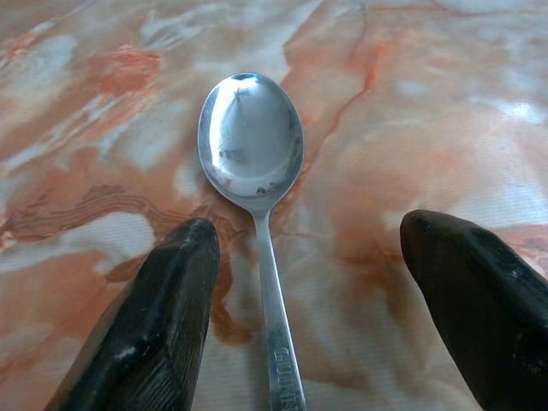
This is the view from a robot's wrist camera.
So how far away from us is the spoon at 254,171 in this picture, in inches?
5.1 inches

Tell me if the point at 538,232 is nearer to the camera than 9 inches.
Yes

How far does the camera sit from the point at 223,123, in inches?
5.2 inches

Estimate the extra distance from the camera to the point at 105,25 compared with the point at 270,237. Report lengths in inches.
4.0 inches

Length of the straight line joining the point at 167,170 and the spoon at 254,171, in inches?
1.6 inches

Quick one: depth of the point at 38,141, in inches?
6.4 inches

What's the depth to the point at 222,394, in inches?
3.7 inches

